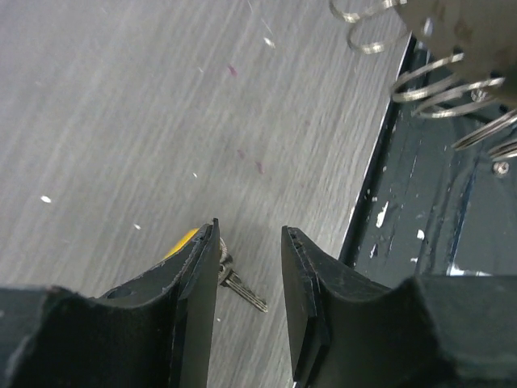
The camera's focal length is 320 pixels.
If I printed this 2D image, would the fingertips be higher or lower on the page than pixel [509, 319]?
higher
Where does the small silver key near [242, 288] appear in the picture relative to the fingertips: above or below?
below
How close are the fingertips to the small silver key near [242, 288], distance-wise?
approx. 61 mm
